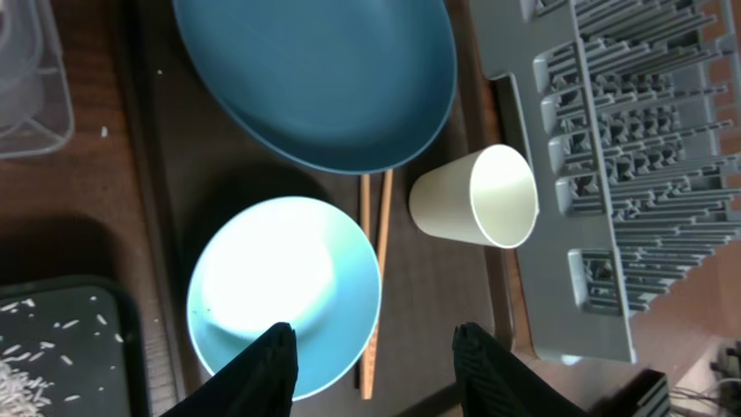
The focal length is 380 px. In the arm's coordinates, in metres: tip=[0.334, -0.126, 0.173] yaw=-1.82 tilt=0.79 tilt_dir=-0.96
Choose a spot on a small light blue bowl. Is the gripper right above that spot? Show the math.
Small light blue bowl: pixel (286, 270)
Going straight down, the gripper lands at: (221, 286)
Gap right in the image ~ 0.043 m
Gap up in the image ~ 0.009 m
Image right, in the arm's axes = (cos(yaw), sin(yaw)) = (cos(-1.82), sin(-1.82)) = (-0.247, -0.969)
Image up, in the arm's axes = (-sin(yaw), cos(yaw)) = (0.969, -0.247)
Move = gap right * image right + gap up * image up = 0.043 * (-0.247, -0.969) + 0.009 * (0.969, -0.247) = (-0.002, -0.044) m
Goal = tip + move = (0.334, -0.126) + (-0.002, -0.044) = (0.332, -0.170) m
Distance to move = sqrt((-0.002)**2 + (-0.044)**2) = 0.044 m
Lined up (within 0.02 m)? 0.044 >= 0.02, so no
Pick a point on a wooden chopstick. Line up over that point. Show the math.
Wooden chopstick: pixel (384, 216)
Going straight down, the gripper lands at: (221, 286)
Gap right in the image ~ 0.126 m
Gap up in the image ~ 0.052 m
Image right, in the arm's axes = (cos(yaw), sin(yaw)) = (cos(-1.82), sin(-1.82)) = (-0.247, -0.969)
Image up, in the arm's axes = (-sin(yaw), cos(yaw)) = (0.969, -0.247)
Move = gap right * image right + gap up * image up = 0.126 * (-0.247, -0.969) + 0.052 * (0.969, -0.247) = (0.019, -0.135) m
Goal = tip + move = (0.334, -0.126) + (0.019, -0.135) = (0.353, -0.261) m
Distance to move = sqrt(0.019**2 + (-0.135)**2) = 0.136 m
Lined up to begin with (within 0.02 m)? 0.136 >= 0.02, so no
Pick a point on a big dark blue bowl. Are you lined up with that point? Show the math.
Big dark blue bowl: pixel (328, 71)
Going straight down, the gripper lands at: (221, 286)
Gap right in the image ~ 0.069 m
Gap up in the image ~ 0.161 m
Image right, in the arm's axes = (cos(yaw), sin(yaw)) = (cos(-1.82), sin(-1.82)) = (-0.247, -0.969)
Image up, in the arm's axes = (-sin(yaw), cos(yaw)) = (0.969, -0.247)
Move = gap right * image right + gap up * image up = 0.069 * (-0.247, -0.969) + 0.161 * (0.969, -0.247) = (0.139, -0.107) m
Goal = tip + move = (0.334, -0.126) + (0.139, -0.107) = (0.473, -0.233) m
Distance to move = sqrt(0.139**2 + (-0.107)**2) = 0.175 m
Lined up (within 0.02 m)? 0.175 >= 0.02, so no
